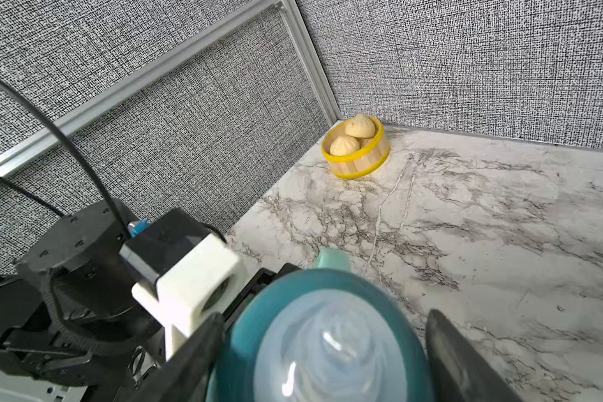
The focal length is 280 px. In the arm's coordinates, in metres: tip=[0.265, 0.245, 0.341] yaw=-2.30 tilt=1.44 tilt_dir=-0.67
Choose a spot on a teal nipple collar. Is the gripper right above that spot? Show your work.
Teal nipple collar: pixel (236, 359)
Going straight down, the gripper lands at: (327, 329)
Gap right in the image ~ -0.018 m
Gap up in the image ~ -0.014 m
Image right, in the arm's axes = (cos(yaw), sin(yaw)) = (cos(-2.30), sin(-2.30)) = (-0.666, -0.746)
Image up, in the arm's axes = (-sin(yaw), cos(yaw)) = (0.746, -0.666)
Move = gap right * image right + gap up * image up = -0.018 * (-0.666, -0.746) + (-0.014) * (0.746, -0.666) = (0.002, 0.023) m
Goal = tip + move = (0.265, 0.245) + (0.002, 0.023) = (0.267, 0.268) m
Length of the move = sqrt(0.002**2 + 0.023**2) = 0.023 m
Lined up (within 0.02 m)? 0.023 >= 0.02, so no
